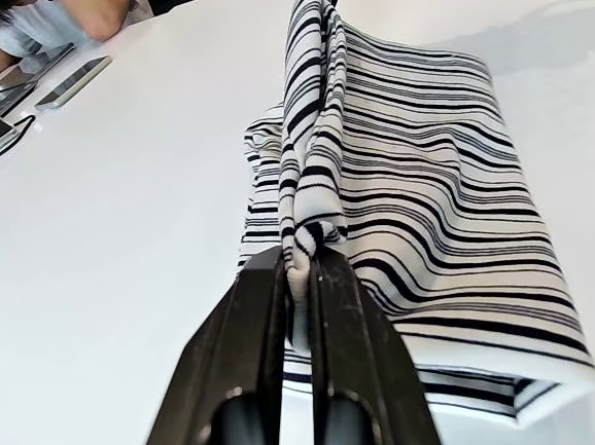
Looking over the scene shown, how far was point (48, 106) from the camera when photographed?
0.60m

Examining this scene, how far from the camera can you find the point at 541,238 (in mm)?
147

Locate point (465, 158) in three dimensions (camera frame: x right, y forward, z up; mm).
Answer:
(99, 183, 37)

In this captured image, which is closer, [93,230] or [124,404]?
[124,404]

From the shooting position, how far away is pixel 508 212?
0.16 m

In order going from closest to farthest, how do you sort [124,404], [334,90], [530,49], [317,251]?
[317,251], [334,90], [124,404], [530,49]

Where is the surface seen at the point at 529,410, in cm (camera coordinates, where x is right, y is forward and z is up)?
(8.2, 10.4, -6.7)

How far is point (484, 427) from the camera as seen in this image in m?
0.11

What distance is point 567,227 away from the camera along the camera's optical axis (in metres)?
0.16

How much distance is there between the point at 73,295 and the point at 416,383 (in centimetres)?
28.9

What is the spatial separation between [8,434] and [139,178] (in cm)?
23.5

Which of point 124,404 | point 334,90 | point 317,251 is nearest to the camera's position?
point 317,251

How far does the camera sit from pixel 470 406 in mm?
105

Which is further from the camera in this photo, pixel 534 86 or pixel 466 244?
pixel 534 86

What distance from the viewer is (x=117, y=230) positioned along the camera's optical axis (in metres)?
0.29

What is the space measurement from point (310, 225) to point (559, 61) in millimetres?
279

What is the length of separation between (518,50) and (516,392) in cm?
27.7

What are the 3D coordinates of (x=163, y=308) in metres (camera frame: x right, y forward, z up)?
(-0.093, 0.217, -0.060)

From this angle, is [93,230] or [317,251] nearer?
[317,251]

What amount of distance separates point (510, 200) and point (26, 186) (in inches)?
21.23

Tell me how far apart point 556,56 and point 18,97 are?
3.144ft

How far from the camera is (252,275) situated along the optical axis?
0.241 feet

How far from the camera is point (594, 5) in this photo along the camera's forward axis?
272 millimetres
